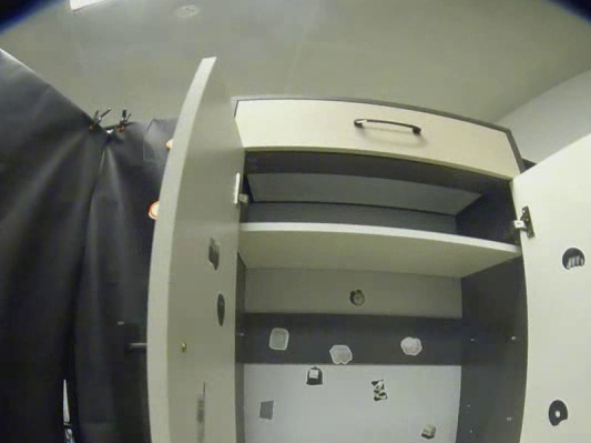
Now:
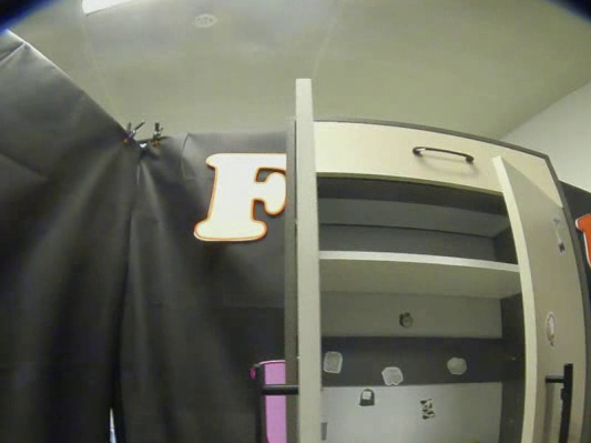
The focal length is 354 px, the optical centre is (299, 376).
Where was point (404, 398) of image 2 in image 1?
[354, 377]
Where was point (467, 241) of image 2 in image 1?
[427, 218]
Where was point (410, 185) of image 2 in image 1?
[354, 157]
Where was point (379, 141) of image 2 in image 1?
[327, 115]
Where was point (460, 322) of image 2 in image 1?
[416, 301]
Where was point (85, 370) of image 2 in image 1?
[38, 346]
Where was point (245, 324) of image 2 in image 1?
hidden
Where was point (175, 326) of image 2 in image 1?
[128, 305]
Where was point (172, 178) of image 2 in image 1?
[133, 161]
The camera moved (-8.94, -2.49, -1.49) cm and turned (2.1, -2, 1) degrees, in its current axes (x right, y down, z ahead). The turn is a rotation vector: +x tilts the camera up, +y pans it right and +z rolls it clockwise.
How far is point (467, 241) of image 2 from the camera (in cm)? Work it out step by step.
In image 1: (427, 218)
Lens distortion: too large to triangulate
Depth by eye ≈ 73.1 cm
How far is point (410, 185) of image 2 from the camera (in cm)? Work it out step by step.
In image 1: (354, 157)
Lens distortion: too large to triangulate
Depth by eye ≈ 48.1 cm
